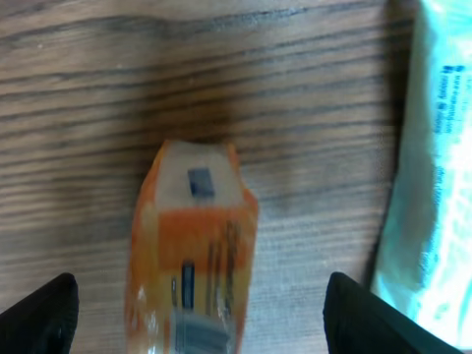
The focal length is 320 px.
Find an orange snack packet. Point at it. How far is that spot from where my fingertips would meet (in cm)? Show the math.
Where the fingertips would meet: at (192, 290), depth: about 9.5 cm
Orange snack packet: at (196, 219), depth: about 6.3 cm
Forward = object depth - fingertip depth = 6.3 - 9.5 = -3.2 cm
Right of the fingertips: about 0.1 cm
Down from the fingertips: about -2.5 cm
Total distance = sqrt(forward^2 + right^2 + down^2) = sqrt((-3.2)^2 + 0.1^2 + (-2.5)^2) = 4.1 cm
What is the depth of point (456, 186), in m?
0.086
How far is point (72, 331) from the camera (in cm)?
9.1
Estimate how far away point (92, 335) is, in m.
0.142
